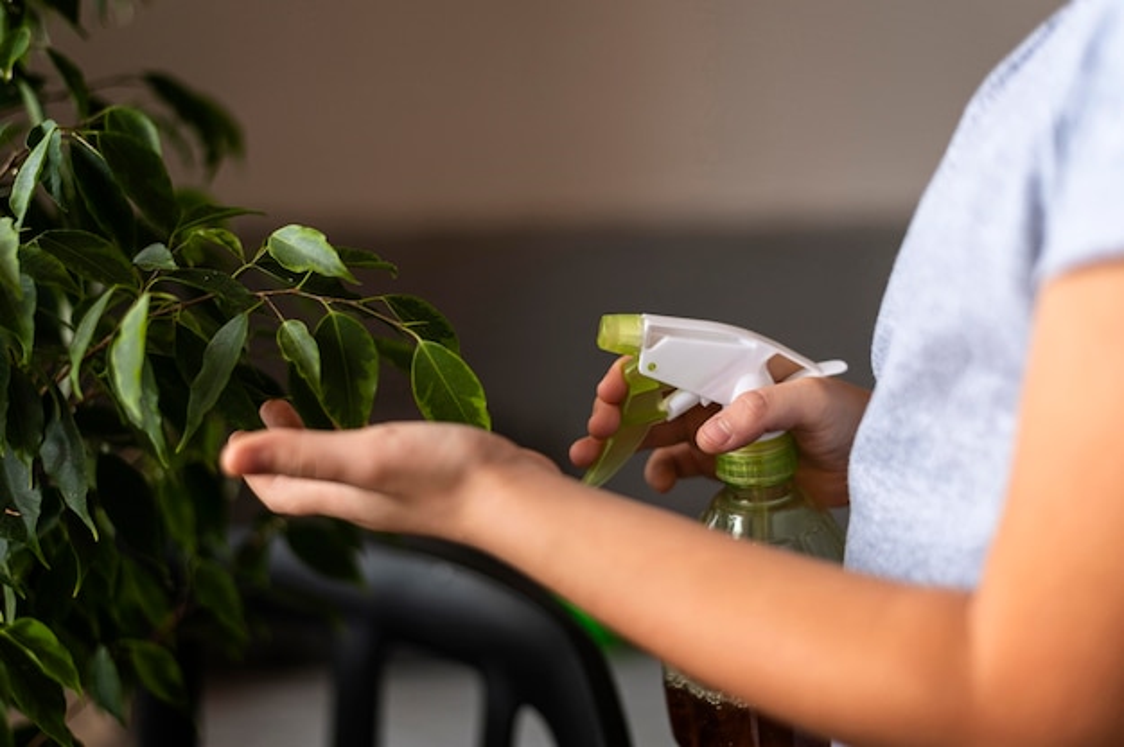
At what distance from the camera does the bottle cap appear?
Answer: 87.9 cm from the camera.
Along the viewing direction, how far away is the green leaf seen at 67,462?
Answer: It's about 84.8 cm away.
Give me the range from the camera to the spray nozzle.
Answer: The depth is 87.6 cm.
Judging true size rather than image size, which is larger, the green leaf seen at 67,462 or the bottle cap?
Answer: It'd be the green leaf.
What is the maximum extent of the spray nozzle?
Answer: Around 11.5 cm long.
